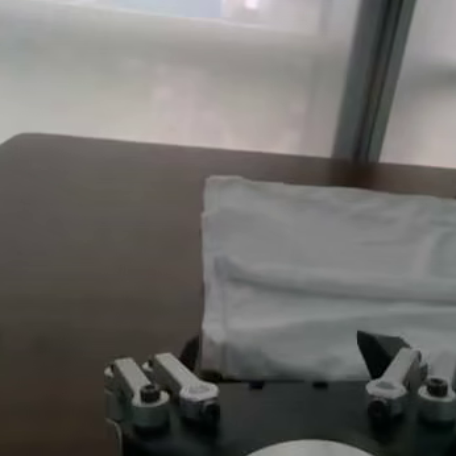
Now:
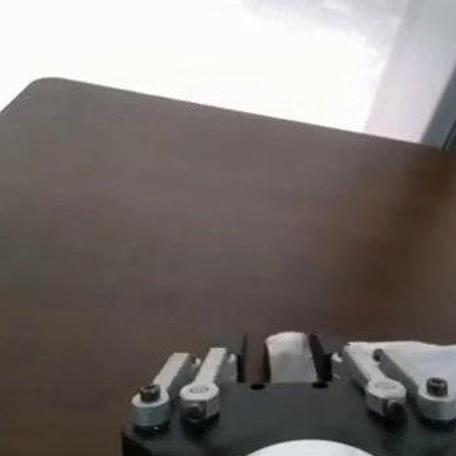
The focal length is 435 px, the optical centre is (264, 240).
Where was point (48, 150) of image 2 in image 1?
[24, 167]
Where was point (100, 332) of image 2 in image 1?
[55, 239]
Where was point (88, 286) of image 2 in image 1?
[48, 222]
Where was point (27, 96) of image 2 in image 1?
[10, 142]
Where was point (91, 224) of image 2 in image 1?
[52, 198]
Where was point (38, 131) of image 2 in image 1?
[18, 158]
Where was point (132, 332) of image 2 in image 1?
[75, 239]
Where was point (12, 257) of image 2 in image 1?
out of view
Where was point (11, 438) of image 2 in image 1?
out of view
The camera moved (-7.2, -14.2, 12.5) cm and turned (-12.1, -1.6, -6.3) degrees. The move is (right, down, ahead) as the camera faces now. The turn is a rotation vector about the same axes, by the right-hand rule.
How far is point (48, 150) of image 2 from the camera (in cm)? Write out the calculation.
In image 1: (24, 167)
Lens distortion: small
With the camera's turn undone = (24, 167) rotated by (12.1, 1.6, 6.3) degrees = (39, 42)
Disparity in y = 42 - 150 = -108 px
Pixels from centre = 42 - 240 = -198 px
Depth = (focal length * move down - pixels from centre * move ahead) / disparity = (435 * (-14.2) - (-198) * 12.5) / (-108) = (-6177 - (-2475)) / (-108) = -3702 / (-108) = 34.3 cm
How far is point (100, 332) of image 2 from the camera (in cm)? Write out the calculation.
In image 1: (55, 239)
Lens distortion: small
With the camera's turn undone = (55, 239) rotated by (12.1, 1.6, 6.3) degrees = (71, 124)
Disparity in y = 124 - 332 = -208 px
Pixels from centre = 124 - 240 = -116 px
Depth = (focal length * move down - pixels from centre * move ahead) / disparity = (435 * (-14.2) - (-116) * 12.5) / (-208) = (-6177 - (-1450)) / (-208) = -4727 / (-208) = 22.7 cm
